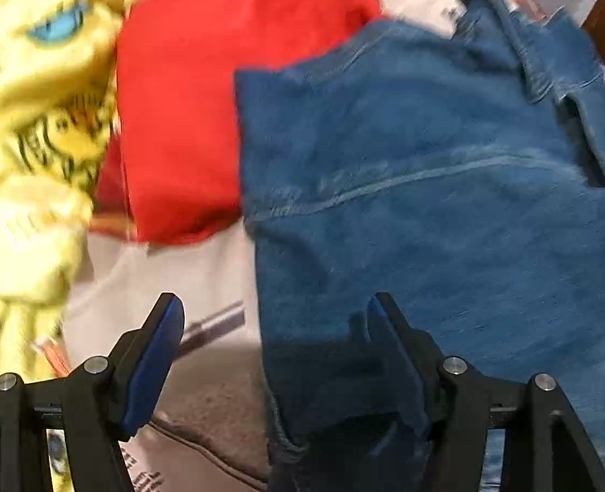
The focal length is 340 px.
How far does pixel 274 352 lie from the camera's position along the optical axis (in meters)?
0.14

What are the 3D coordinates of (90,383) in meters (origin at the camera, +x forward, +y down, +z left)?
(0.064, 0.035, 0.050)

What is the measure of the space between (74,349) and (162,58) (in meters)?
0.20

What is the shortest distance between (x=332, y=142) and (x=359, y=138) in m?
0.01

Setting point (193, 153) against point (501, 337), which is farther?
point (193, 153)

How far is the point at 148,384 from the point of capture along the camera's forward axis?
77mm

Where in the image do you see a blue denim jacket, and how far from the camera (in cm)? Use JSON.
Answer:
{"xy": [438, 189], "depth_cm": 15.2}

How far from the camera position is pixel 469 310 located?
5.05 inches

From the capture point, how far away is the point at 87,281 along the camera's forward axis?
7.17 inches

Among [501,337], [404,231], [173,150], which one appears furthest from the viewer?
[173,150]

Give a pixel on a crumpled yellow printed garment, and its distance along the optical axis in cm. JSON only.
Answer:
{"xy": [14, 124], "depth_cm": 15.5}

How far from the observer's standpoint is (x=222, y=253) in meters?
0.19

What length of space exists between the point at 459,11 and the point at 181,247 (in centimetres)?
33.6

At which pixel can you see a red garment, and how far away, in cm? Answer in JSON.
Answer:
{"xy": [188, 102], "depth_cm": 18.2}

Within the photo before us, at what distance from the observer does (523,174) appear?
152mm

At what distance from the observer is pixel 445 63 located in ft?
0.60

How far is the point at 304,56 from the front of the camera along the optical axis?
199mm

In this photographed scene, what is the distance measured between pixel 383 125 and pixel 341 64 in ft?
0.17

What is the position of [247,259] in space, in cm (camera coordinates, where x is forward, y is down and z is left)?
(18.3, 0.8, 3.0)

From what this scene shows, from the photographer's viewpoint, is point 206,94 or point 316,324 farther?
point 206,94
